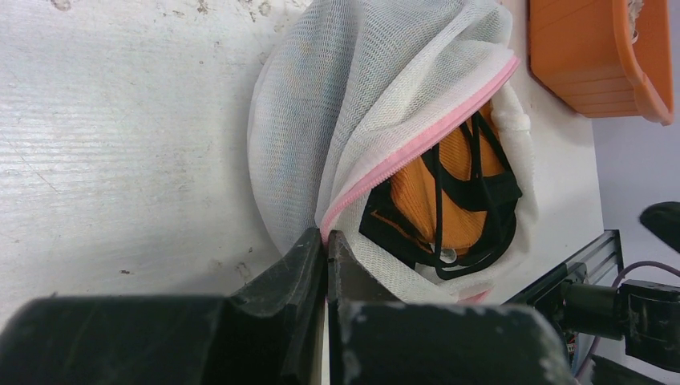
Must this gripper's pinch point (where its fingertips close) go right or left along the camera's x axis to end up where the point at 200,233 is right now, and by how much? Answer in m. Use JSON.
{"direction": "left", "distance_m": 0.064}

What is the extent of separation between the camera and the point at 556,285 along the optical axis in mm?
448

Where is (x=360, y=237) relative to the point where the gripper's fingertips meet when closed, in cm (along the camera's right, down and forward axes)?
(1.5, 0.1, 0.2)

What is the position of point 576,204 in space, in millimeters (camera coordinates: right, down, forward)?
(368, 11, 531)

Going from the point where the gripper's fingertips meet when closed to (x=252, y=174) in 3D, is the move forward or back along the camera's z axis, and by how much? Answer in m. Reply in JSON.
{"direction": "forward", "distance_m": 0.019}

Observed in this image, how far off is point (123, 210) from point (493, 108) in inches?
8.09

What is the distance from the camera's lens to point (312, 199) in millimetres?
152

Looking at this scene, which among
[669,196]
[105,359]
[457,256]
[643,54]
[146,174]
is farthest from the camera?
[669,196]

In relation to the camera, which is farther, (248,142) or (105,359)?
(248,142)

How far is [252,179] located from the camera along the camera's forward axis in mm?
169

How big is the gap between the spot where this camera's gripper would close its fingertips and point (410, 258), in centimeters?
5.0

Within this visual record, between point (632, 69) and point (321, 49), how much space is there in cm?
37.7

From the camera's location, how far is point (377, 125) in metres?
0.133

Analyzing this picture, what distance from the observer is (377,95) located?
137mm

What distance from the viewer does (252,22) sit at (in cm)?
20.0

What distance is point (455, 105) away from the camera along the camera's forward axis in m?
0.136

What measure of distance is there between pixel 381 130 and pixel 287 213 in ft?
0.191

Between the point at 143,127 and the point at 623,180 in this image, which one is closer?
the point at 143,127

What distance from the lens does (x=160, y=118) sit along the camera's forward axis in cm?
16.6

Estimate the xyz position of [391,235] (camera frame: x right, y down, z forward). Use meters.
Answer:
(0.026, 0.019, 0.171)

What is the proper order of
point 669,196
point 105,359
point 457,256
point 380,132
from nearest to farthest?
point 105,359 → point 380,132 → point 457,256 → point 669,196

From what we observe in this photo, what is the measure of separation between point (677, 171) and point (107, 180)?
0.791 metres

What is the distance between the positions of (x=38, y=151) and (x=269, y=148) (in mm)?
91

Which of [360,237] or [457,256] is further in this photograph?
[457,256]

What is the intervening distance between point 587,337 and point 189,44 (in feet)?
2.086

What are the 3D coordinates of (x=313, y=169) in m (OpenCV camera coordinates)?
(-0.011, -0.012, 0.152)

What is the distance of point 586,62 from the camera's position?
0.386 m
